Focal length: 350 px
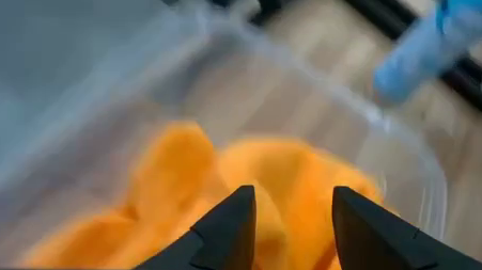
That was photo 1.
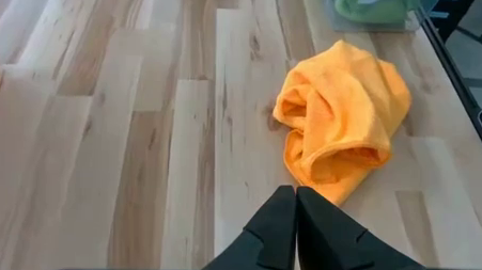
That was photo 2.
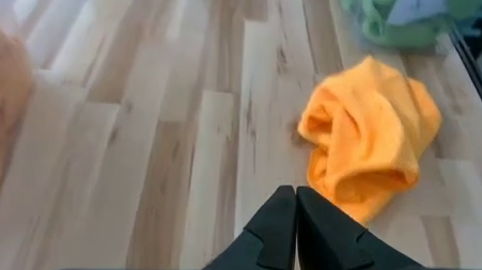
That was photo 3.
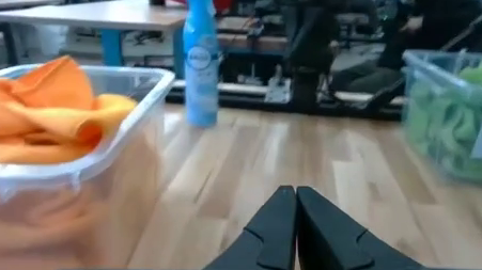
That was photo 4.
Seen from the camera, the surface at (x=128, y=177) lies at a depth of 12 inches.
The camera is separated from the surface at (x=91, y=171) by 8 inches.
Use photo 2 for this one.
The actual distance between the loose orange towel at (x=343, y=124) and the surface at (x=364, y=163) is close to 2 inches.
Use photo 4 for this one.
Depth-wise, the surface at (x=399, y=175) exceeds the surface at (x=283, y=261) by 17 inches.
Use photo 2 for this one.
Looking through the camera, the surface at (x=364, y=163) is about 13 inches away.
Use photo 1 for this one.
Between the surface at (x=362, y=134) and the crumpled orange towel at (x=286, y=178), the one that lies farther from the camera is the surface at (x=362, y=134).
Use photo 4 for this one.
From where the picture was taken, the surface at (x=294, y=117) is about 28 inches away.
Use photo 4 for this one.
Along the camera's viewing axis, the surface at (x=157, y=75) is 16 inches out.
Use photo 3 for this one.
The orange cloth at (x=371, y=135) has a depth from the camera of 13 inches.
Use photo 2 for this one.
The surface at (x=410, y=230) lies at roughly 13 inches from the camera.
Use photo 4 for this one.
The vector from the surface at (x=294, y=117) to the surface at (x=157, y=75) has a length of 14 inches.
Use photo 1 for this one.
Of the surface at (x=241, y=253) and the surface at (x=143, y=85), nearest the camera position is the surface at (x=241, y=253).
